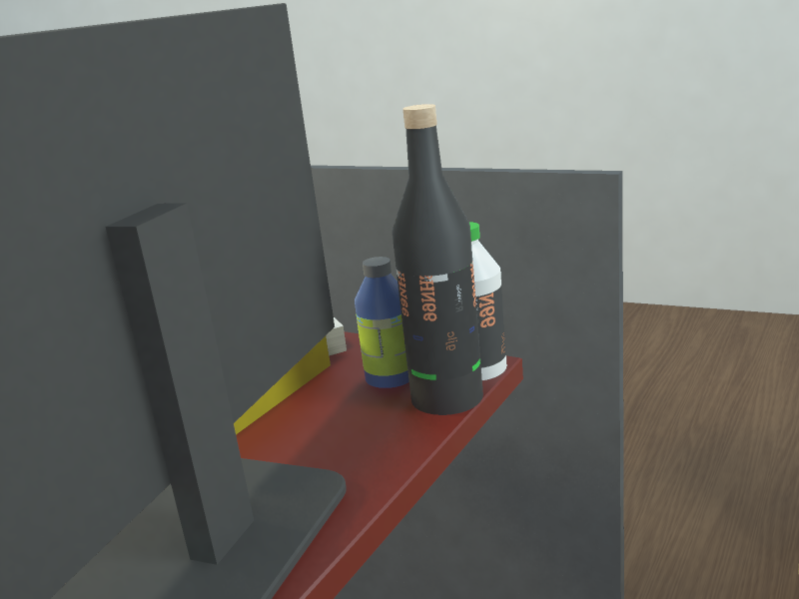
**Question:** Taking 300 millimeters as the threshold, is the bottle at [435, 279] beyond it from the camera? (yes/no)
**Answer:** Yes

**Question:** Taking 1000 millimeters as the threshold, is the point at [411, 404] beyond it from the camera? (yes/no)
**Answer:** No

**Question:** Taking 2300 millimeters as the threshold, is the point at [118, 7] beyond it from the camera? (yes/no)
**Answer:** Yes

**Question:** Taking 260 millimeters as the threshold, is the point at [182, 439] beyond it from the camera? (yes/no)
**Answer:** Yes

